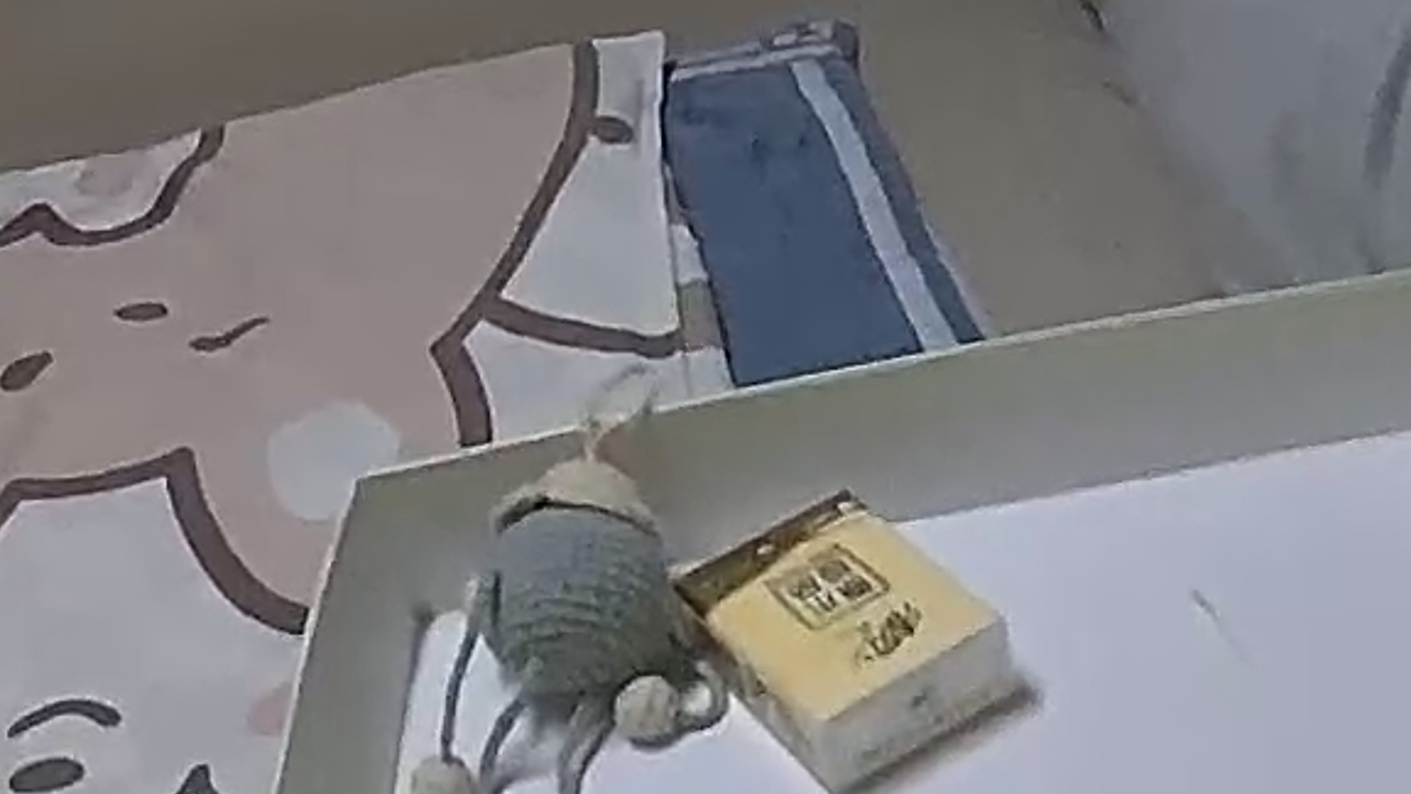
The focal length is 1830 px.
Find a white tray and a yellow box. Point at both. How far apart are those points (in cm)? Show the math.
White tray: pixel (1402, 782), depth ≈ 40.5 cm
Yellow box: pixel (858, 648), depth ≈ 42.7 cm
Gap across the image ≈ 12.8 cm
Depth gap = 42.7 - 40.5 = 2.2 cm
Total distance = √(gap across the image² + depth gap²) = √(12.8² + 2.2²) = 13.0 cm
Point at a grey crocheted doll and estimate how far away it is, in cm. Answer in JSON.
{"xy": [586, 626], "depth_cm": 44.1}
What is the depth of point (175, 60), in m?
0.880
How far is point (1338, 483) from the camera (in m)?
0.485
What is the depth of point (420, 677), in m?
0.483
